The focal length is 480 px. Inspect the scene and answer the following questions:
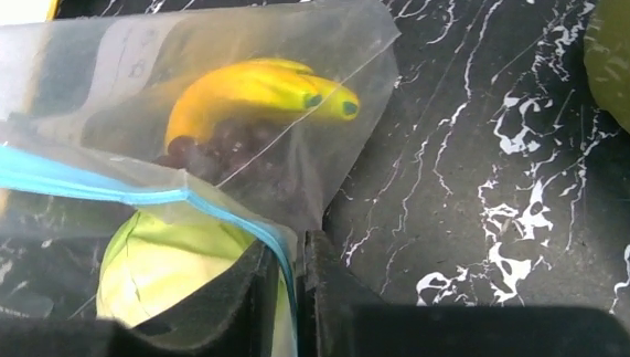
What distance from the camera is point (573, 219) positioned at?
304 mm

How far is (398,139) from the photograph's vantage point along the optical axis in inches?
13.48

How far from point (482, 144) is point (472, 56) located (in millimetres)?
63

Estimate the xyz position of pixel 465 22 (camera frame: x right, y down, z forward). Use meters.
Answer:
(0.108, -0.112, 0.343)

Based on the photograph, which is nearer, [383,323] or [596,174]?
[383,323]

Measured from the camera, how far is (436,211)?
1.075 ft

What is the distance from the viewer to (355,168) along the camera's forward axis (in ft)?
1.141

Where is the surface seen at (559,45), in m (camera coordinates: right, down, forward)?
(0.166, -0.090, 0.324)

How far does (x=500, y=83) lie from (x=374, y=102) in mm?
87

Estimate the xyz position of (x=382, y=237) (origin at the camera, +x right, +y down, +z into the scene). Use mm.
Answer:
(47, 41, 335)

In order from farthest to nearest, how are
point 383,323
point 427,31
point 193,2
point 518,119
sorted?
point 193,2, point 427,31, point 518,119, point 383,323

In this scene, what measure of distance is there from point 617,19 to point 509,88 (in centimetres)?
9.8

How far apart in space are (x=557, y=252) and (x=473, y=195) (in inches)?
2.47

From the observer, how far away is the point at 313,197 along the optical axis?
1.078ft

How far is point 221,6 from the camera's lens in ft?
1.311

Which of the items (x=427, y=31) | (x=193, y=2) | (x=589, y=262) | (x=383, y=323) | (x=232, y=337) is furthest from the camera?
(x=193, y=2)

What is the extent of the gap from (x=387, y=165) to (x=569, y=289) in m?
0.141

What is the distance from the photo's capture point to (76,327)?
33 mm

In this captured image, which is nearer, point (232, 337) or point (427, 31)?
point (232, 337)

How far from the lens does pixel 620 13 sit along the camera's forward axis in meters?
0.226

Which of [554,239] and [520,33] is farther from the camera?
[520,33]

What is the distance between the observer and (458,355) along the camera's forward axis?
3.2cm

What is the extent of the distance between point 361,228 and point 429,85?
0.113 m
